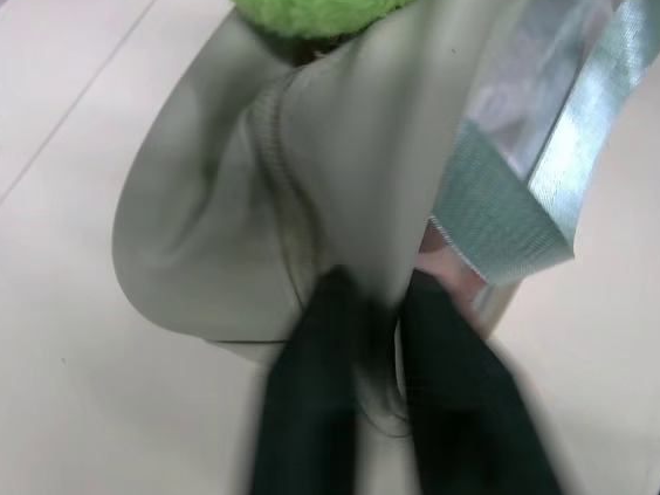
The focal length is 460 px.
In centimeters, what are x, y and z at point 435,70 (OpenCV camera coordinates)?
(1.9, -3.1, 8.2)

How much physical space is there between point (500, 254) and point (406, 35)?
0.215 feet

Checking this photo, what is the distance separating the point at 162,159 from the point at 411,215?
6.1 centimetres

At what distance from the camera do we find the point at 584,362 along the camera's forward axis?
0.196 metres

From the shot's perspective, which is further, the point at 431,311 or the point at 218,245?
the point at 218,245

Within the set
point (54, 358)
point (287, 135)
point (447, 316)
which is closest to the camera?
point (447, 316)

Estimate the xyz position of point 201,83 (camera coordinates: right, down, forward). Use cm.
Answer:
(-3.0, -3.8, 10.7)

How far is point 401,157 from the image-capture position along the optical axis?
0.082m

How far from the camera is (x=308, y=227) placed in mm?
103

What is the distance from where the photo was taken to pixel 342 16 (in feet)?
0.287

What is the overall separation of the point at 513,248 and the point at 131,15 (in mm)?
317

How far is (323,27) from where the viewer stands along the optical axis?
0.089 metres

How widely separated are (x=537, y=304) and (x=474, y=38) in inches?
5.89

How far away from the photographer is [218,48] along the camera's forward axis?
106 millimetres

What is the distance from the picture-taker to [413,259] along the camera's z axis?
0.279ft

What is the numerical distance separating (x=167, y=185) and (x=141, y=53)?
24.8 cm

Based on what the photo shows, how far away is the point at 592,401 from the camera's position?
0.191 m

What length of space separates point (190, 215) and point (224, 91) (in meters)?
0.030

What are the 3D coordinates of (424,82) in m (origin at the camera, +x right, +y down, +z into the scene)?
(0.017, -0.029, 0.081)

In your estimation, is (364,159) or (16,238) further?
(16,238)

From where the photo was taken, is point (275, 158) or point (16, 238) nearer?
point (275, 158)

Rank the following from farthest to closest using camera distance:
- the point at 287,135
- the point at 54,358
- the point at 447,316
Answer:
the point at 54,358, the point at 287,135, the point at 447,316

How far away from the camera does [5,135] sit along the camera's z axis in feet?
1.016
